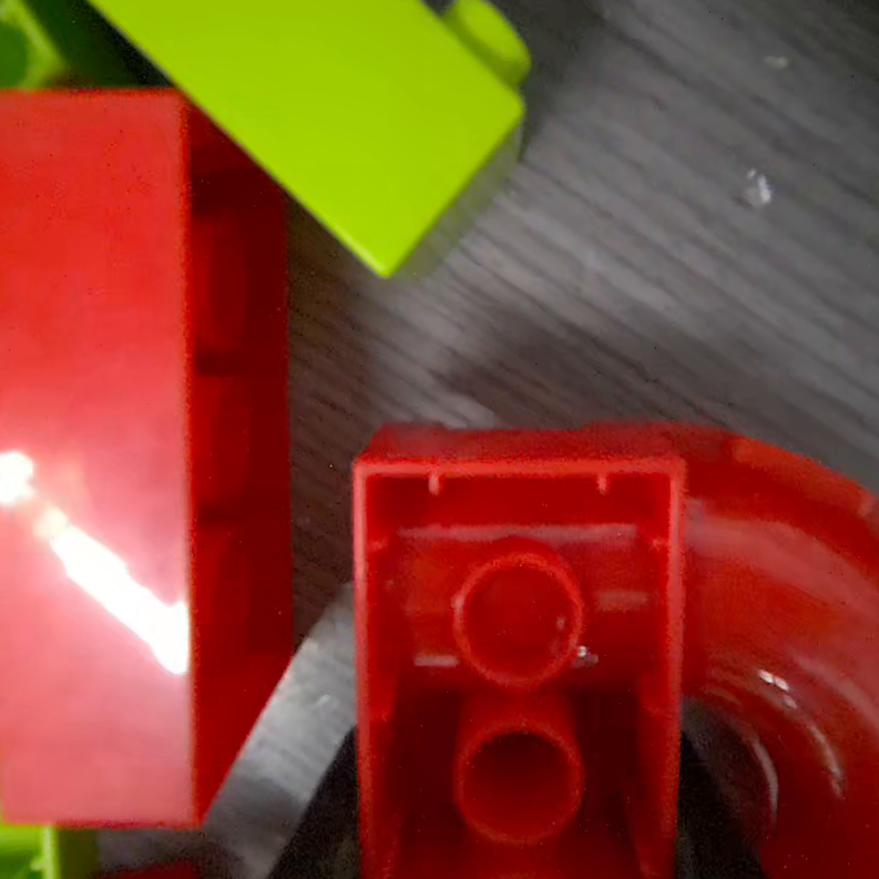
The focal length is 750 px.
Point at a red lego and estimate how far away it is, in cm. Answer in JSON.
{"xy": [116, 366], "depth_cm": 6.8}
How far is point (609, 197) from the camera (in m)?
0.097
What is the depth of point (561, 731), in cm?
7.3
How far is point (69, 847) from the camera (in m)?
0.094
